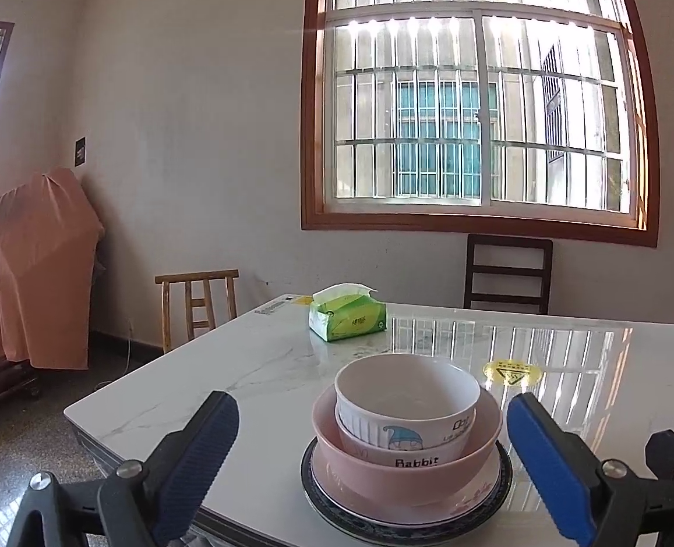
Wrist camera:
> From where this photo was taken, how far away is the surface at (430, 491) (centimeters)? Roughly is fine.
20 cm
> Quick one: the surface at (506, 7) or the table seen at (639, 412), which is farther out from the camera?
the surface at (506, 7)
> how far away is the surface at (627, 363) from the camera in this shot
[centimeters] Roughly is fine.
47 cm
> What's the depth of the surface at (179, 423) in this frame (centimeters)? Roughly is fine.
41 cm
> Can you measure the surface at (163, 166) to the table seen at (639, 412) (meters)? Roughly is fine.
2.14 m
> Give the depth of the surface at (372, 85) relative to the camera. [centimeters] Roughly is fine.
153 cm
